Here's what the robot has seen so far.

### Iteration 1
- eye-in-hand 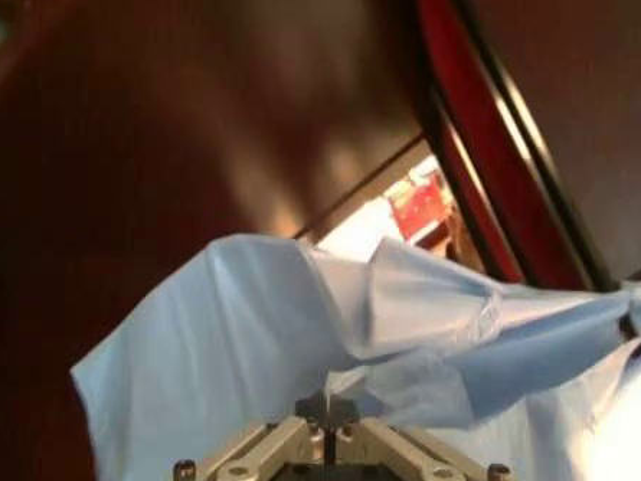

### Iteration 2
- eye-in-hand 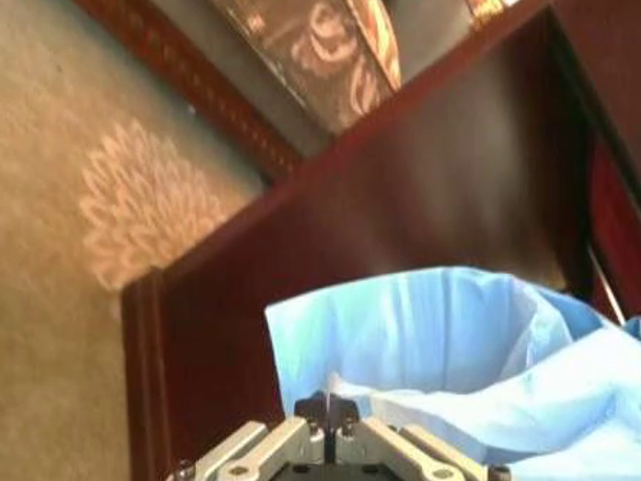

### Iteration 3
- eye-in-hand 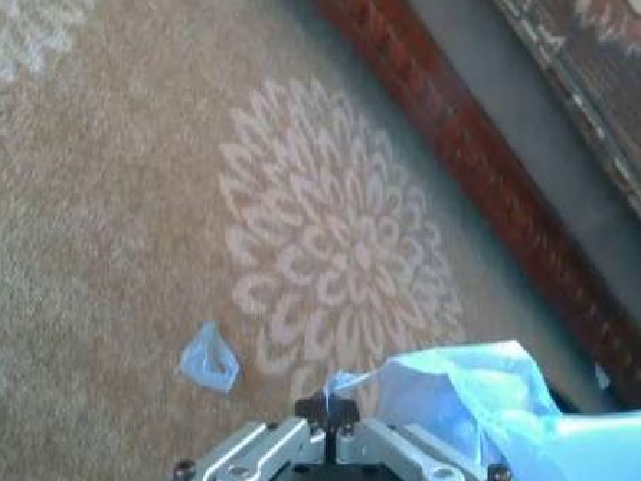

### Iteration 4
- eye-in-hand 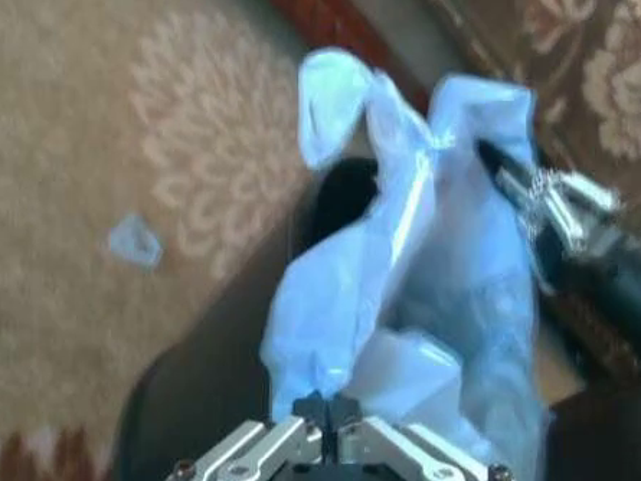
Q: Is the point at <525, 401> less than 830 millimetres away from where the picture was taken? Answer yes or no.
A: Yes.
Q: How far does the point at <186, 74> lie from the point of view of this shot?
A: It's about 652 millimetres away.
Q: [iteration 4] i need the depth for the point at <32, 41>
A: Roughly 499 millimetres from the viewpoint.
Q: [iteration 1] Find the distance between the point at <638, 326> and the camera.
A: That's 259 millimetres.
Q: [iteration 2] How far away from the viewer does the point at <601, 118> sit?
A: It's about 493 millimetres away.
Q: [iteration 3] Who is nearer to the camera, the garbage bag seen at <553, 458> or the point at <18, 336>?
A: Pretty sure it's the garbage bag seen at <553, 458>.
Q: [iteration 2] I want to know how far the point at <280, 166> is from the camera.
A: Approximately 1210 millimetres.
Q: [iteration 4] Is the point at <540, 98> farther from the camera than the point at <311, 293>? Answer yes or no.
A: Yes.
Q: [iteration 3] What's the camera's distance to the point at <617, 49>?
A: Estimated at 513 millimetres.
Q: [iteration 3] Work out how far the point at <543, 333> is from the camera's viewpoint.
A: 931 millimetres from the camera.
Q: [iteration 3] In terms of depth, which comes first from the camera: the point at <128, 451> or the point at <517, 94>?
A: The point at <128, 451> sits closer.
